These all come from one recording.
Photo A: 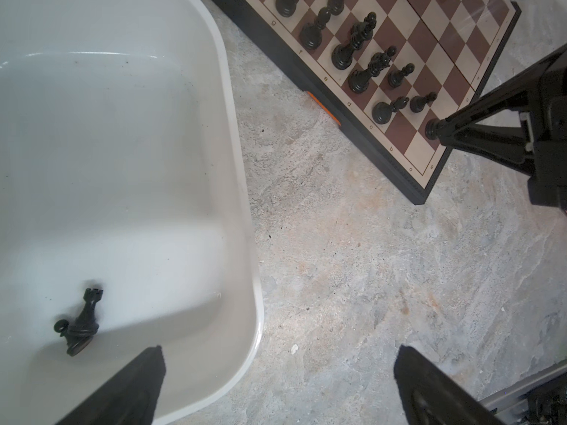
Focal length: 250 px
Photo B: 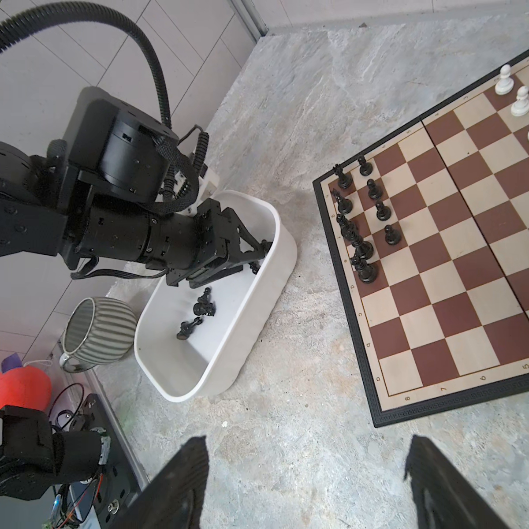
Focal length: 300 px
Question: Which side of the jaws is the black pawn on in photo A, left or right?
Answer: Right

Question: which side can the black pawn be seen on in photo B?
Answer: Right

